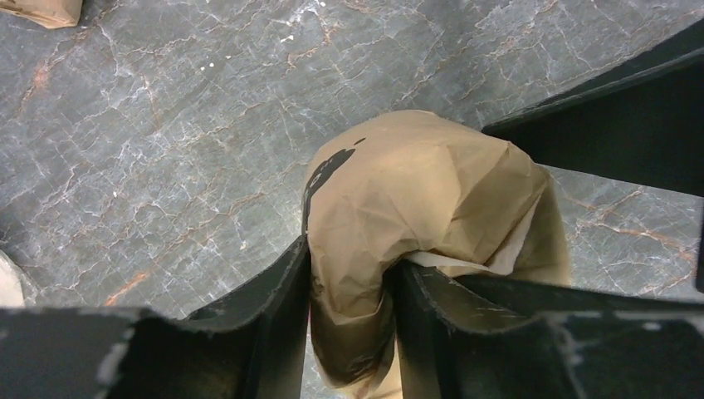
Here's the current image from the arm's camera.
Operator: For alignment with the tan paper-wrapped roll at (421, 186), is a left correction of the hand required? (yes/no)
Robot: No
